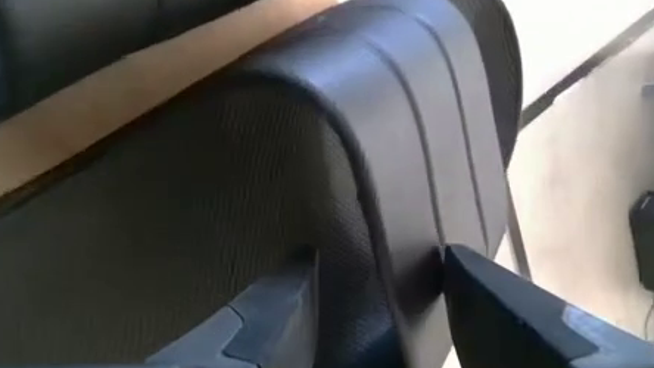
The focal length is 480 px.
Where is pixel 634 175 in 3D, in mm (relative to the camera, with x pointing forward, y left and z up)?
(2875, -1893, 50)

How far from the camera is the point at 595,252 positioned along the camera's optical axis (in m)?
2.66

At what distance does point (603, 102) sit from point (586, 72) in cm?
25.4

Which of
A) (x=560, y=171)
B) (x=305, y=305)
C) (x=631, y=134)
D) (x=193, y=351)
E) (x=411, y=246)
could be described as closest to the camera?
(x=193, y=351)

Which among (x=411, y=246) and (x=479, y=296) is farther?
(x=411, y=246)

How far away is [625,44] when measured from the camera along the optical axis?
264.9 centimetres

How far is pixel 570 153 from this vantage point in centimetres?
241.6

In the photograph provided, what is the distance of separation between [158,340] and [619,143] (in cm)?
315.0

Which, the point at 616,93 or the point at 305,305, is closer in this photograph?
the point at 305,305

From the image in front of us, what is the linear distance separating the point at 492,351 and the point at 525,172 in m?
2.29

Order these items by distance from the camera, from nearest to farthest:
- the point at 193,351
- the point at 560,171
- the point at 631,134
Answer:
the point at 193,351
the point at 560,171
the point at 631,134

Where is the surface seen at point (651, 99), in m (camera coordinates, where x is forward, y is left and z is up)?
(2.932, -2.047, 0.534)

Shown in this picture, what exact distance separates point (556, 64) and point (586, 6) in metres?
0.42

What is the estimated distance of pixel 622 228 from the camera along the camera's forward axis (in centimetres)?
283.4

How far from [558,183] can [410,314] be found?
2.54m

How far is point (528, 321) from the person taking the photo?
0.07 meters

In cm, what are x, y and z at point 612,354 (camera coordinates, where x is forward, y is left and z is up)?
(6.0, -3.6, -2.2)

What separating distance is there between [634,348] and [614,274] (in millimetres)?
3286

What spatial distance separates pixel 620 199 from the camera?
2805 millimetres

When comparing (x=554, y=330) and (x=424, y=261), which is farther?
(x=424, y=261)

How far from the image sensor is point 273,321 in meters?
0.07

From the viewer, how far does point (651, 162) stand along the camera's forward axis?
3.02 metres

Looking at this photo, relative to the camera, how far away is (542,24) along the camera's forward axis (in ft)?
7.10
